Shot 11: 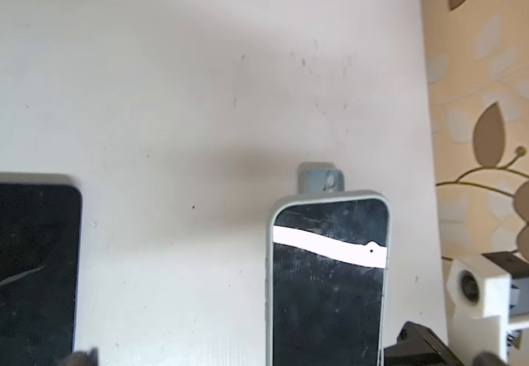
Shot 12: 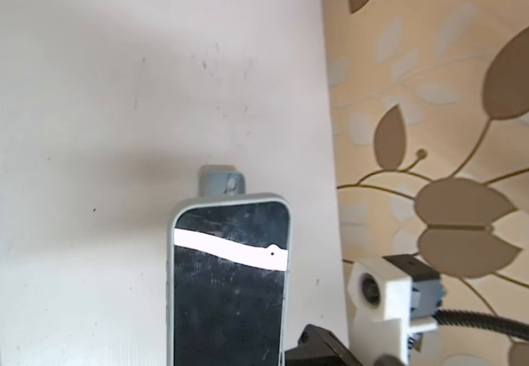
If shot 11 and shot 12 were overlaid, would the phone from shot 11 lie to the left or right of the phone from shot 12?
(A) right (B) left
A
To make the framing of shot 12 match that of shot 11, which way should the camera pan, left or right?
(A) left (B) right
A
